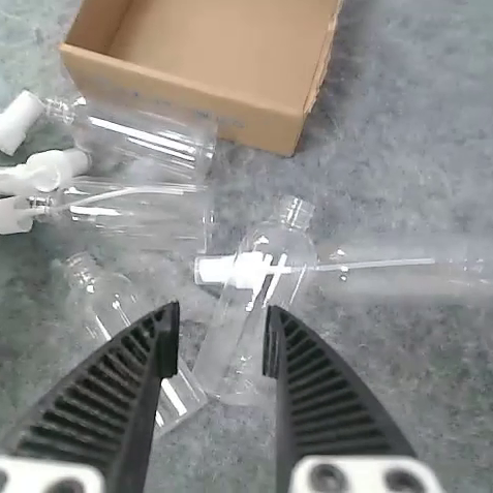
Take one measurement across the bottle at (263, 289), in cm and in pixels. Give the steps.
Actual size ≈ 13.3 cm
Edge pixels: (225, 402), (294, 197)
Size in the image = sqrt((294 - 225)^2 + (402 - 197)^2) = 216 px
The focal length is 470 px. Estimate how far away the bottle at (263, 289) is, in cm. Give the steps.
Depth = focal length * actual size / size in the image = 470 * 13.3 / 216 = 28.9 cm
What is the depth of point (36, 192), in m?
0.302
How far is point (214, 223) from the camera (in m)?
0.302
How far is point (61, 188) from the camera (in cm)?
30.5
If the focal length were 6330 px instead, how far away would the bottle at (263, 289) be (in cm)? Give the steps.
Depth = focal length * actual size / size in the image = 6330 * 13.3 / 216 = 389.8 cm
